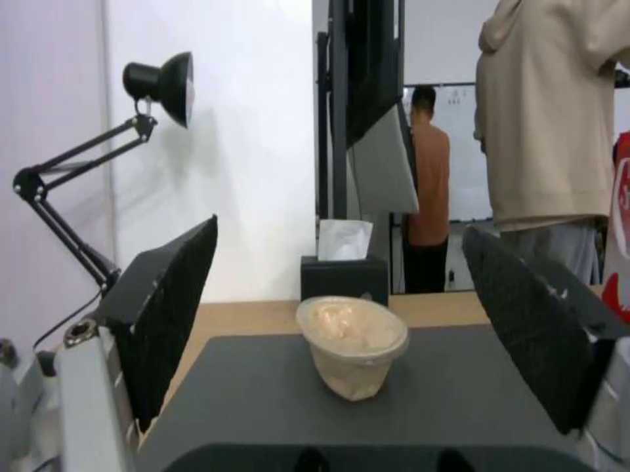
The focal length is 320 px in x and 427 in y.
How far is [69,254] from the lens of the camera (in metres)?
0.778

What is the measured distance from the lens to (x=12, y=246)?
28.05 inches

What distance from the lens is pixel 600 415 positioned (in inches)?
2.89

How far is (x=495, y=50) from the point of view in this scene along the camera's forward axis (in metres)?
1.272

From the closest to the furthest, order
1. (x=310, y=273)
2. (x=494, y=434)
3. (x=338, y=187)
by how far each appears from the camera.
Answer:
(x=494, y=434) < (x=310, y=273) < (x=338, y=187)

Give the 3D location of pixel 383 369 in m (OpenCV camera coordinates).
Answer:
(0.088, 0.127, 0.405)

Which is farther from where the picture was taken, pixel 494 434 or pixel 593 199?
pixel 593 199

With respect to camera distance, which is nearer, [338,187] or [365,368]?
[365,368]

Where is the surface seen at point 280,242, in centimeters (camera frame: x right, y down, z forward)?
(-9.4, 1.4, 88.5)

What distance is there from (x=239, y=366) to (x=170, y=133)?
0.551 m

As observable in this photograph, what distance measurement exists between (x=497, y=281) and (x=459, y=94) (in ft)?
10.057

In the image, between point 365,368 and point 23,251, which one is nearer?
point 365,368

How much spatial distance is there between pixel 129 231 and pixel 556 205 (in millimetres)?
1380

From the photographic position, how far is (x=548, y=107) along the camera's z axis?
1114mm

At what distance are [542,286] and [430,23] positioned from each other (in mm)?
3351

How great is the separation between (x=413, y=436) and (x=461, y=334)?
12.30 inches

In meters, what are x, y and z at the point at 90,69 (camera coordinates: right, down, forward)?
(-0.549, -0.305, 0.772)

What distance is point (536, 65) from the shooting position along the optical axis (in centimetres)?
112.2

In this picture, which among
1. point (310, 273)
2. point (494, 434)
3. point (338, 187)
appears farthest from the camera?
point (338, 187)

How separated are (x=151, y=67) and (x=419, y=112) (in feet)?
7.811

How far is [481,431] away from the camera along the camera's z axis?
1.173 feet

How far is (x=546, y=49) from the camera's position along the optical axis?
109.9cm

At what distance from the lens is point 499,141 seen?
1.292m
